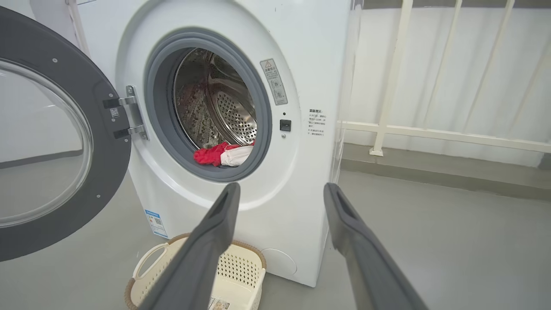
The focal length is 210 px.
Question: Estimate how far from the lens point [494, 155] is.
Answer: 41.5 inches

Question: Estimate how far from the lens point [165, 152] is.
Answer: 22.1 inches

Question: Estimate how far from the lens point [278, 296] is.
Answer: 21.8 inches

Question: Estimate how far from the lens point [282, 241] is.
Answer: 20.1 inches

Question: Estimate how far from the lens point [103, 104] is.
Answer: 18.0 inches

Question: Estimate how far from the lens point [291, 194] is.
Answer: 17.5 inches

